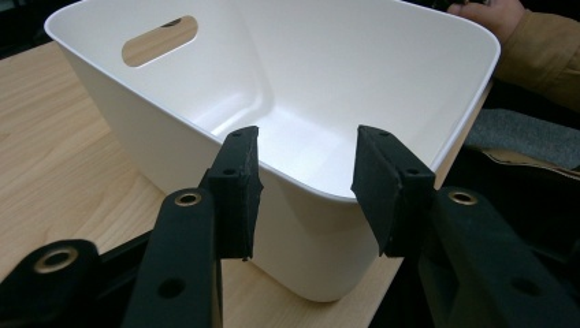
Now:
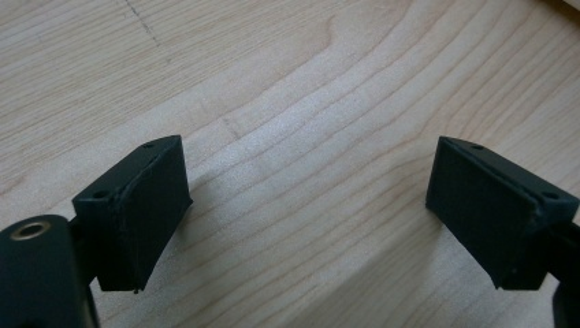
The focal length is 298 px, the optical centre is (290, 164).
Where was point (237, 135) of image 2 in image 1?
out of view
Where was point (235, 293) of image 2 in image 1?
out of view
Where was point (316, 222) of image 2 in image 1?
out of view
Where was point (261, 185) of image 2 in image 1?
out of view
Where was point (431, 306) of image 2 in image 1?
out of view
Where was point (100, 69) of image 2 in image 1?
out of view
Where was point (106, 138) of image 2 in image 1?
out of view
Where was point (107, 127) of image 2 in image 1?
out of view
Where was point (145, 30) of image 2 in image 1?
out of view
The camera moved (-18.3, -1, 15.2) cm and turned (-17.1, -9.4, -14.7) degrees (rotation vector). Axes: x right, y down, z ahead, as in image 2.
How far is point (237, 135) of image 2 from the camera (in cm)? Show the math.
In image 1: out of view, so can't triangulate
Estimated depth ≈ 11.2 cm
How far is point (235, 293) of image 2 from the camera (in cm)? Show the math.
In image 1: out of view, so can't triangulate
Estimated depth ≈ 9.1 cm
